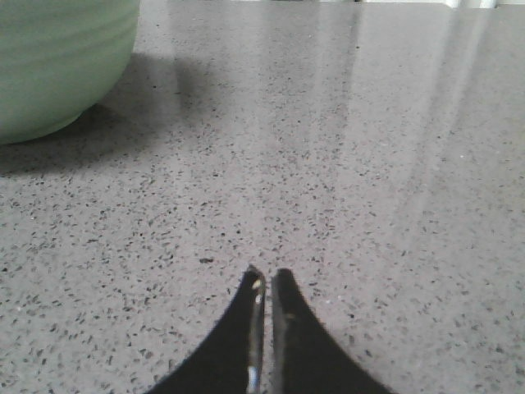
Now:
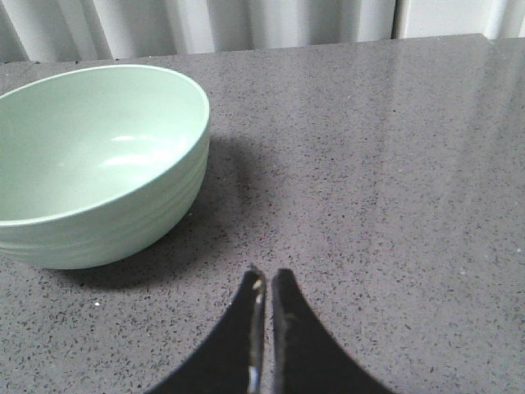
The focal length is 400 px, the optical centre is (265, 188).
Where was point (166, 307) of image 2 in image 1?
[63, 192]
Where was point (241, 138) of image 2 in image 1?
[186, 58]
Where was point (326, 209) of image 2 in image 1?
[280, 116]
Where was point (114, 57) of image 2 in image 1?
out of view
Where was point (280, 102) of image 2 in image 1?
[235, 35]
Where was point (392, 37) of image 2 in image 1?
[355, 1]
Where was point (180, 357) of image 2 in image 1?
[72, 240]
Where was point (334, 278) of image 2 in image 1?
[285, 172]
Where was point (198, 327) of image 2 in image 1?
[102, 212]
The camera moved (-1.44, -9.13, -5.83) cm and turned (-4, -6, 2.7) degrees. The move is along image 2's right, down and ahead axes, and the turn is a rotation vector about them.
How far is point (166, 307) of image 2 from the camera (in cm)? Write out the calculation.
Same point in image 1: (63, 192)
Lens distortion: small
Corrected for the turn = (63, 192) rotated by (4, 6, -2.7) degrees = (113, 173)
Parallax in y = 173 - 307 = -134 px
Pixels from centre = 173 - 188 = -15 px
Depth = (focal length × move down - pixels from centre × move ahead) / parallax = (400 × (-9.13) - (-15) × (-5.83)) / (-134) = (-3652 - 87.45) / (-134) = -3739.45 / (-134) = 27.9 cm
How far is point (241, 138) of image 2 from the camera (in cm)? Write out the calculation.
Same point in image 1: (186, 58)
Lens distortion: small
Corrected for the turn = (186, 58) rotated by (4, 6, -2.7) degrees = (221, 32)
Parallax in y = 32 - 138 = -106 px
Pixels from centre = 32 - 188 = -156 px
Depth = (focal length × move down - pixels from centre × move ahead) / parallax = (400 × (-9.13) - (-156) × (-5.83)) / (-106) = (-3652 - 909.48) / (-106) = -4561.48 / (-106) = 43.0 cm
